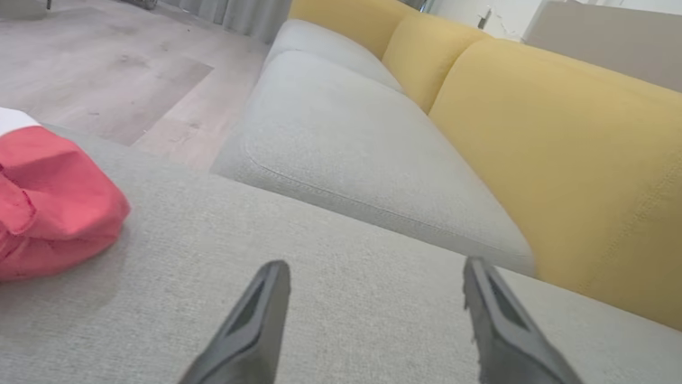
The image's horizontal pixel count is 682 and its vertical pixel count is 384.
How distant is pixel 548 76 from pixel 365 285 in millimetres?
884

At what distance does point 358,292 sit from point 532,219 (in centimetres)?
64.1

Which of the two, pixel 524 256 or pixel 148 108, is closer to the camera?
pixel 524 256

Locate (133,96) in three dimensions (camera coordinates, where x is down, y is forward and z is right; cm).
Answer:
(-33.1, 162.4, -72.0)

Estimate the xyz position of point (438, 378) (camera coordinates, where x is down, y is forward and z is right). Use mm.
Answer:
(129, 293, 68)

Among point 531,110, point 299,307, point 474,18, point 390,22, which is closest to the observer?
point 299,307

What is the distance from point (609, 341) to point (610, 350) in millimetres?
22

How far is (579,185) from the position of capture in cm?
77.7

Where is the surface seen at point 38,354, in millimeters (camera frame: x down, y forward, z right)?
(80, 217, -149)

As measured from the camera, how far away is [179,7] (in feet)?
11.68

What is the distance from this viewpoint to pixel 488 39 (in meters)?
1.57

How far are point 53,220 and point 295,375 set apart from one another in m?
0.15

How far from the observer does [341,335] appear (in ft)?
0.98

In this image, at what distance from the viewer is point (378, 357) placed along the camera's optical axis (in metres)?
0.29

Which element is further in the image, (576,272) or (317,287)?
(576,272)

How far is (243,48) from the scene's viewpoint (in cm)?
315.6

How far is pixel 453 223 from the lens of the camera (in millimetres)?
703

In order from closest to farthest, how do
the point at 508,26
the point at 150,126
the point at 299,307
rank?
the point at 299,307 → the point at 150,126 → the point at 508,26

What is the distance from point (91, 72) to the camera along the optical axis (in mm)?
1661

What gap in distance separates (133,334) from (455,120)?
1.32 meters

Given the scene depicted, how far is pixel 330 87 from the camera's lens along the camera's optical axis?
1.16 m

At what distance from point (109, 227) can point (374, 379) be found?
18.7cm

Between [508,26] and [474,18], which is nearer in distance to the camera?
[508,26]
